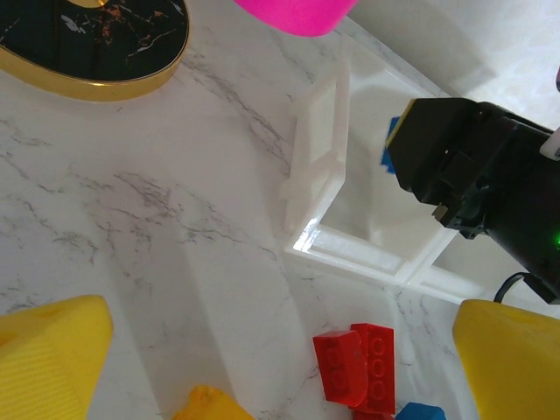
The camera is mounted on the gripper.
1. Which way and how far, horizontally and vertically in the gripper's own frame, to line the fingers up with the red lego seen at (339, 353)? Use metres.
The gripper should go 0.041 metres right and 0.143 metres down.
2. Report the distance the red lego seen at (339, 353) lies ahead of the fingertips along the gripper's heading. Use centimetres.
9.7 centimetres along the approach axis.
